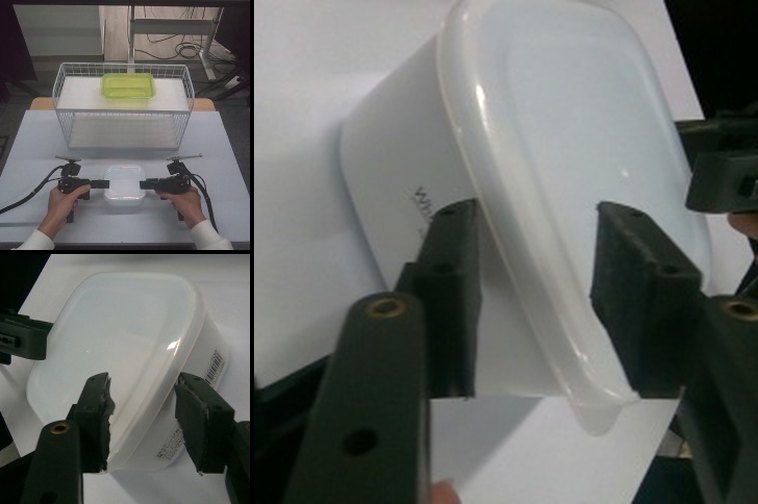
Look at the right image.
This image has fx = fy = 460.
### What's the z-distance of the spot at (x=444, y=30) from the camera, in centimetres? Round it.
11 centimetres

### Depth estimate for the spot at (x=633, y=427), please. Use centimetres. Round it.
24 centimetres

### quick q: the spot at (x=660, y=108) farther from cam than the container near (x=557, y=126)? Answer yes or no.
Yes

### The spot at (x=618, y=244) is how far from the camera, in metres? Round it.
0.09 metres

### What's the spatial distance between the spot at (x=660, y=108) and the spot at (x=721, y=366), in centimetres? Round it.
14 centimetres

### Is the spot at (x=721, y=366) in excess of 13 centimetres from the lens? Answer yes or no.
No

